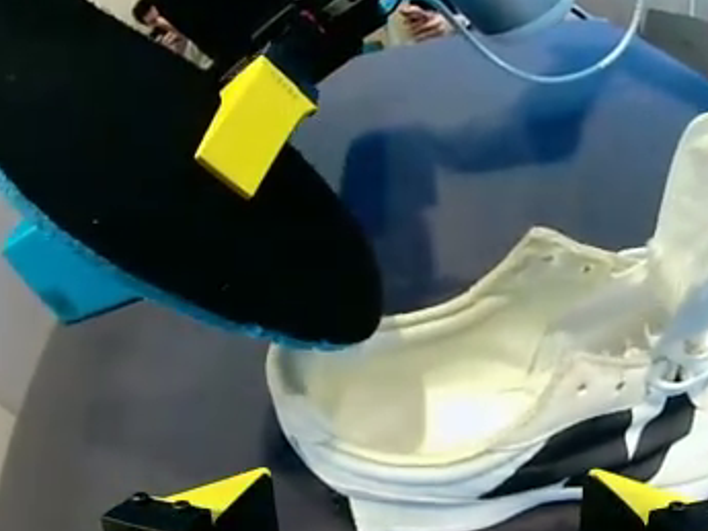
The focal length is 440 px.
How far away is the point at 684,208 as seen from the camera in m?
0.125

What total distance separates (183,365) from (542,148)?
1.319 ft

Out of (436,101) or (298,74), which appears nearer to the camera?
(298,74)

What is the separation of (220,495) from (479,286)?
12.9 cm

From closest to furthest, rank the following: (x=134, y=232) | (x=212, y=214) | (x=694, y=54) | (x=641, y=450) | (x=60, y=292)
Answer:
1. (x=134, y=232)
2. (x=212, y=214)
3. (x=641, y=450)
4. (x=60, y=292)
5. (x=694, y=54)

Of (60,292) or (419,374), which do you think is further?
(60,292)

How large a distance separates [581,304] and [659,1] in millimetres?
2136

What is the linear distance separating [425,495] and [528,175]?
0.322m

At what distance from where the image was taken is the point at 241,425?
28.3 centimetres

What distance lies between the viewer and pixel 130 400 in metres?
0.340

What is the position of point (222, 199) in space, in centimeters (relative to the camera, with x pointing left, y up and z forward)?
(3.6, 1.8, 11.3)

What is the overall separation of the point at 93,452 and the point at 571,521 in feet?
1.234

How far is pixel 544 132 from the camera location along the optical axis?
0.433 meters

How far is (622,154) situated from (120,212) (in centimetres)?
43.5

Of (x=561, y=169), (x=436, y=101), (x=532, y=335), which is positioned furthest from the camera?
(x=436, y=101)

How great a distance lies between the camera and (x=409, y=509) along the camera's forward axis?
0.582 feet

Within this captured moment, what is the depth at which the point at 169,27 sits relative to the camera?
1.787 meters

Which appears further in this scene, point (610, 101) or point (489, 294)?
point (610, 101)

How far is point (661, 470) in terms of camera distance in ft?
0.439

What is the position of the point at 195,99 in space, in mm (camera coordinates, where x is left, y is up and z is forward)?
(49, 51, 120)

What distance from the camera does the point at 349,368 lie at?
0.177 m

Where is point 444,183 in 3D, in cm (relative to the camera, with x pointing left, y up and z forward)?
(-8.6, 8.1, 41.2)

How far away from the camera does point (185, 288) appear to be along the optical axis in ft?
0.298
